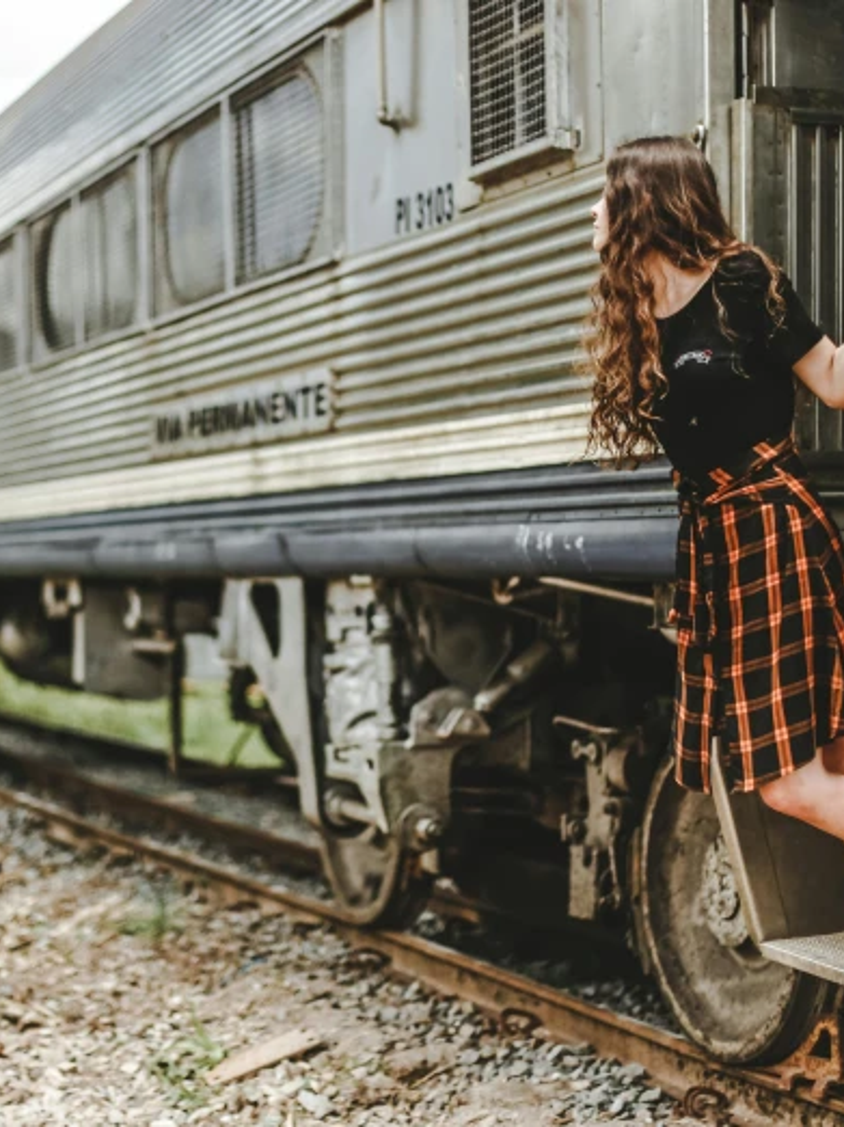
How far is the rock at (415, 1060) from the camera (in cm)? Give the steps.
Opposite edges: (382, 1068), (458, 1055)
Actual size ≈ 21.8 cm
Size in the image = √((458 - 382)² + (1068 - 1055)²) = 77 px
Focal length ≈ 1540 px
Distance from the camera = focal length × actual size / size in the image = 1540 × 21.8 / 77 = 436.0 cm
